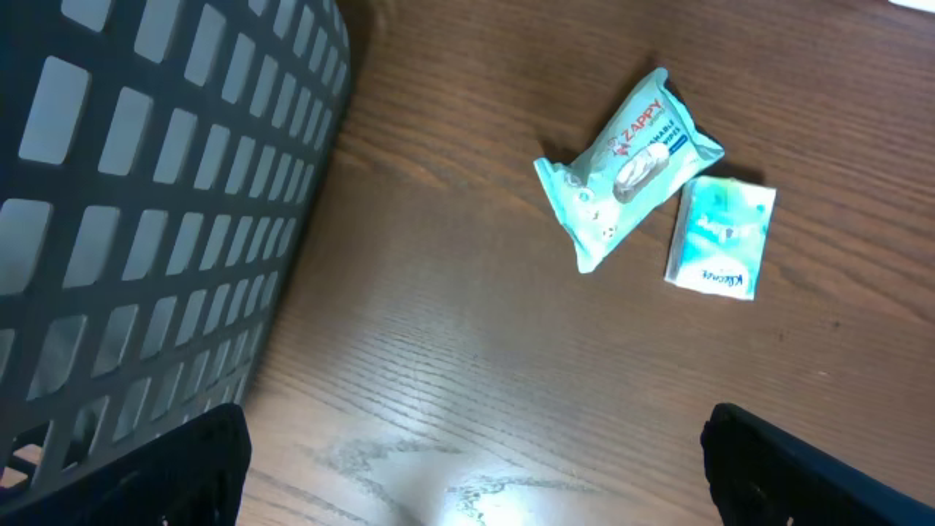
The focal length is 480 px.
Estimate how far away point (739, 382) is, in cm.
33.5
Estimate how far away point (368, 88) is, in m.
0.348
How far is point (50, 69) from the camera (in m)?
0.111
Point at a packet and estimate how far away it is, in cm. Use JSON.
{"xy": [647, 154], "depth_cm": 29.7}
